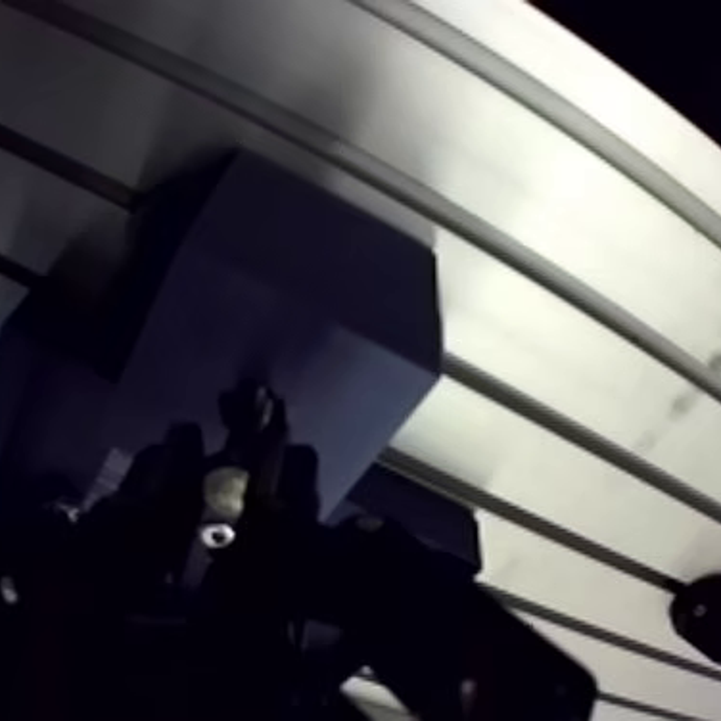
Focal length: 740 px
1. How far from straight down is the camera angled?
33°.
